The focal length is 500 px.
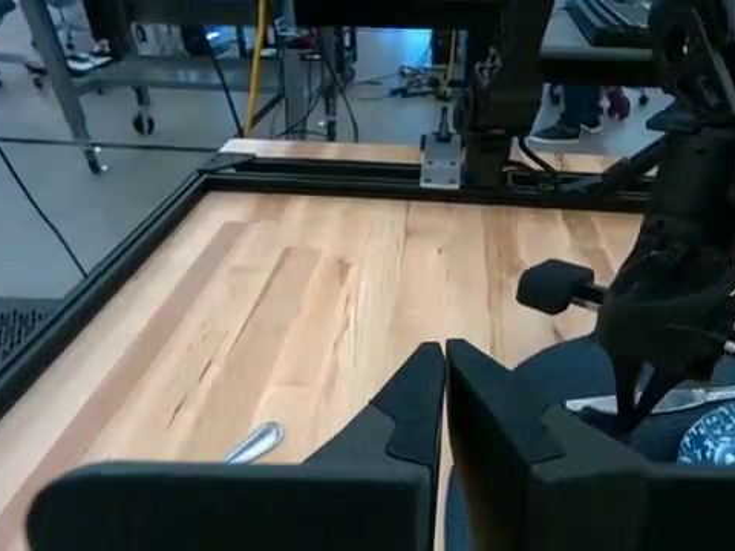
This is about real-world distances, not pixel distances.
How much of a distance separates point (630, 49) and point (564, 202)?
0.380m

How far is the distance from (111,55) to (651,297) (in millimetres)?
3594

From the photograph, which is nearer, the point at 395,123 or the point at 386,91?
the point at 395,123

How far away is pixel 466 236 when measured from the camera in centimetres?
56.9

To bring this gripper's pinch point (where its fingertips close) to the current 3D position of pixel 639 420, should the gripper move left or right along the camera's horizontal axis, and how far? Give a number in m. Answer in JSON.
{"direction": "right", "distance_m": 0.174}

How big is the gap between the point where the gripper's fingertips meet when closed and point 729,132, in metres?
0.235

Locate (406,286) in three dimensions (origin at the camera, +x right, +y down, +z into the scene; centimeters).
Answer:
(4.0, 1.1, 49.4)

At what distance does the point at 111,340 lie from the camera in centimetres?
44.3

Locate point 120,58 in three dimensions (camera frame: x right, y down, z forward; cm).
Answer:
(-150.3, -132.3, 311.7)

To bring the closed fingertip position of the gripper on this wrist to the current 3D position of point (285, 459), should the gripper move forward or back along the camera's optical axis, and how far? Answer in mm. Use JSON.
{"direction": "forward", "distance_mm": 234}

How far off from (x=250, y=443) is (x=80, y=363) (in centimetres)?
17.6

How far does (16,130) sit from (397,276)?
11.653 ft

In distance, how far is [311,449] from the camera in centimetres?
34.8

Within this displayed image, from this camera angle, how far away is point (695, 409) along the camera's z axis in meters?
0.355

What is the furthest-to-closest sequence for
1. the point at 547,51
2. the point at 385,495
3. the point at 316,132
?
1. the point at 316,132
2. the point at 547,51
3. the point at 385,495

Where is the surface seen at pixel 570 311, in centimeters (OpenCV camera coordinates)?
(19.3, 3.4, 45.8)

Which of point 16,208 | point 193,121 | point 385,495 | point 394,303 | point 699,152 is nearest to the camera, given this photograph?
point 385,495

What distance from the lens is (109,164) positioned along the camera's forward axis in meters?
2.762

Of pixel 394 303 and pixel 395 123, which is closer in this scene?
pixel 394 303

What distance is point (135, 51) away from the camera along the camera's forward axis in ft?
10.568

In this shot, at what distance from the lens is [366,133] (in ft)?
9.928

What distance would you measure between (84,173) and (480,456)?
9.996 feet

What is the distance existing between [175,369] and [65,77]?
2785 mm

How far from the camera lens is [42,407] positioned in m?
0.386

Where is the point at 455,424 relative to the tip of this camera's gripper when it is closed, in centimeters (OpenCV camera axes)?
(-0.1, 0.8, -1.7)

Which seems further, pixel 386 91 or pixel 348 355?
pixel 386 91

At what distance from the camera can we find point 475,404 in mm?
78
